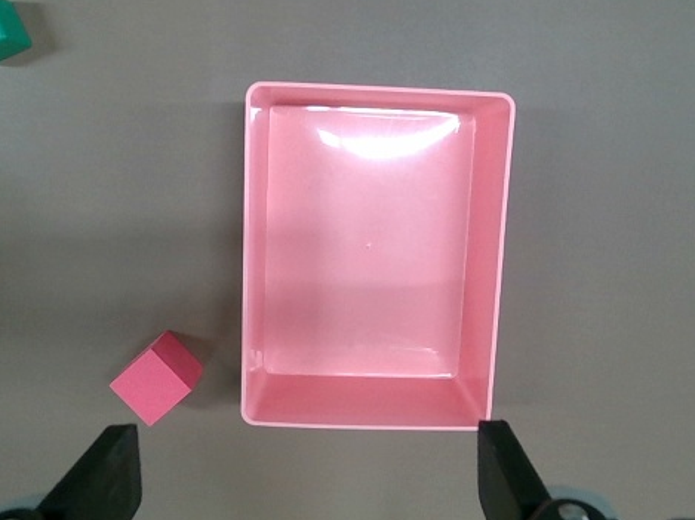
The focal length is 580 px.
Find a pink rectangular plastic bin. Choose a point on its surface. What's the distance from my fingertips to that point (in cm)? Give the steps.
Where the fingertips would meet: at (309, 431), depth ≈ 16.4 cm
Pink rectangular plastic bin: at (378, 184), depth ≈ 61.3 cm
Forward = object depth − fingertip depth = 61.3 − 16.4 = 44.9 cm
Right of the fingertips ≈ 4.4 cm
Down from the fingertips ≈ -10.1 cm
Straight-line distance = √(forward² + right² + down²) = √(44.9² + 4.4² + (-10.1)²) = 46.2 cm
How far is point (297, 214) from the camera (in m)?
0.616
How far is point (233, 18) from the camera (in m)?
0.587
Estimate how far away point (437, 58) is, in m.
0.597
